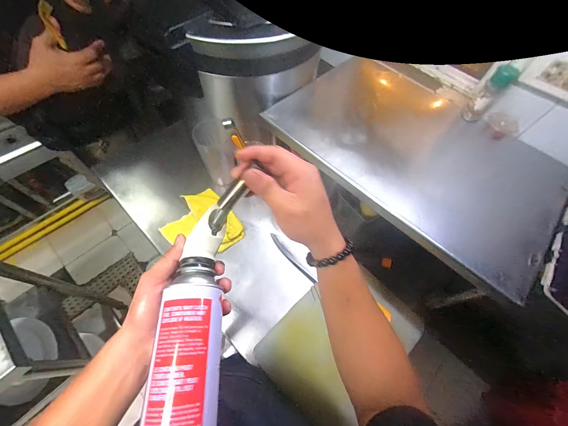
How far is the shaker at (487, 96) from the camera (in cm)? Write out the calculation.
Edges: (514, 66), (463, 118)
Actual size ≈ 15.8 cm
Apparent size = sqrt((514 - 463)^2 + (118 - 66)^2) = 73 px
Focal length ≈ 240 px
Depth = focal length * actual size / apparent size = 240 * 15.8 / 73 = 51.9 cm
